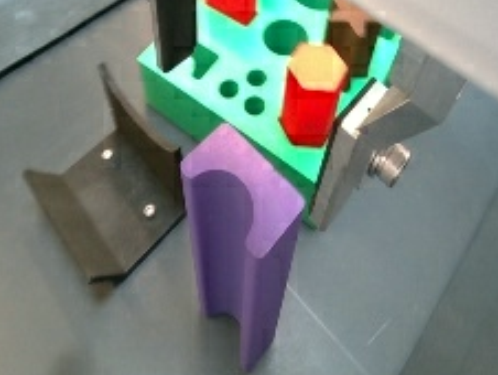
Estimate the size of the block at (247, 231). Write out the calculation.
Real span: about 14.3 cm
Endpoints: (234, 131), (264, 350)
Span in pixels = sqrt((264 - 234)^2 + (350 - 131)^2) = 221 px
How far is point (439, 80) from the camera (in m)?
0.088
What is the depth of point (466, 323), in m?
0.265
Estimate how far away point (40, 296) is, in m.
0.310
